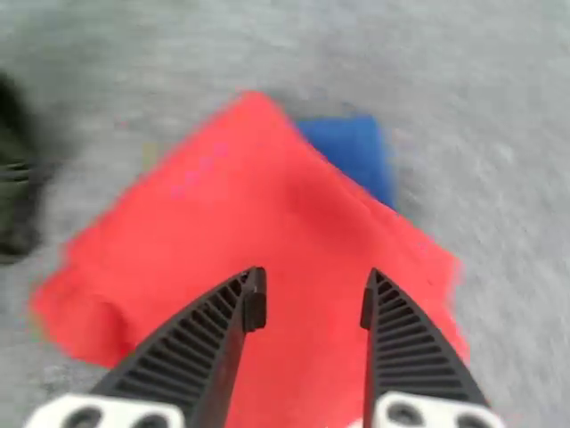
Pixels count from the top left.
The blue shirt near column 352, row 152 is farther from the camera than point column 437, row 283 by 8 cm.
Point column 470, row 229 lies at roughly 33 cm from the camera.
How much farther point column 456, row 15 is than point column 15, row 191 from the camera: 11 cm.
